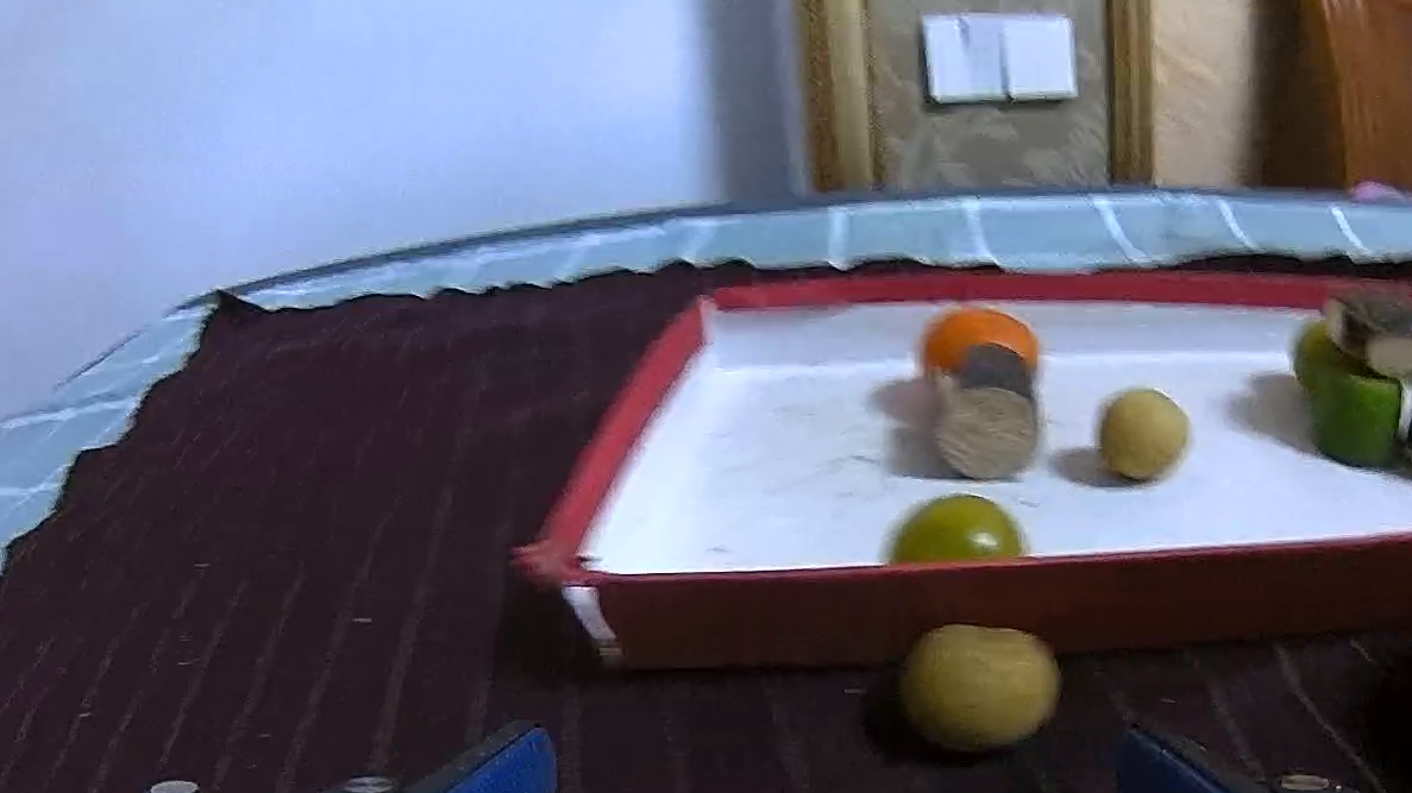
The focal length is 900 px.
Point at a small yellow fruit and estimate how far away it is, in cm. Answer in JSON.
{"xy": [976, 687], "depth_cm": 17.7}
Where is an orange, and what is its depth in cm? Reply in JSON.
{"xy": [968, 327], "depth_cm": 30.1}
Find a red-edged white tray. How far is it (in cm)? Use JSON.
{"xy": [738, 493], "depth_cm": 28.1}
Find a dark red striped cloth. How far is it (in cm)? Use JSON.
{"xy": [268, 596], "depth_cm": 25.3}
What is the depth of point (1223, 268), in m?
0.447
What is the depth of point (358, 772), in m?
0.188
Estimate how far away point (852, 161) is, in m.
0.863
